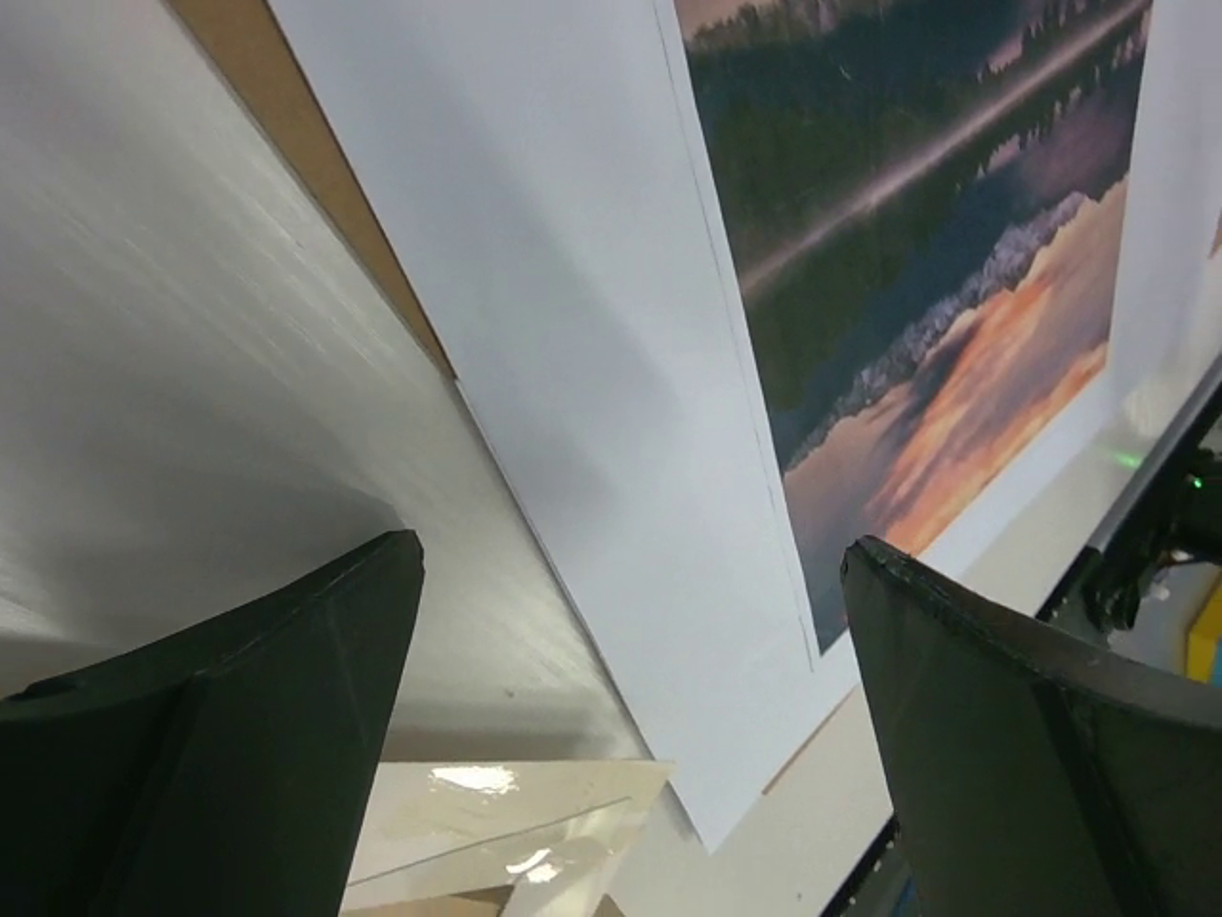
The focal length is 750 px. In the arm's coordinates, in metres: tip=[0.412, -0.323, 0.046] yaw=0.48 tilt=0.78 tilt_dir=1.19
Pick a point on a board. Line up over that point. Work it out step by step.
Board: pixel (285, 94)
Going straight down, the gripper lands at: (555, 507)
Error right in the image: about -0.046 m
Error up in the image: about 0.083 m
Image right, in the arm's axes = (cos(yaw), sin(yaw)) = (cos(0.48), sin(0.48)) = (0.887, 0.462)
Image up, in the arm's axes = (-sin(yaw), cos(yaw)) = (-0.462, 0.887)
Move = error right * image right + error up * image up = -0.046 * (0.887, 0.462) + 0.083 * (-0.462, 0.887) = (-0.079, 0.052) m
Target = tip + move = (0.412, -0.323) + (-0.079, 0.052) = (0.333, -0.271) m
Distance to move = sqrt((-0.079)^2 + 0.052^2) = 0.095 m
Lined up before moving (within 0.02 m)? 0.095 >= 0.02, so no
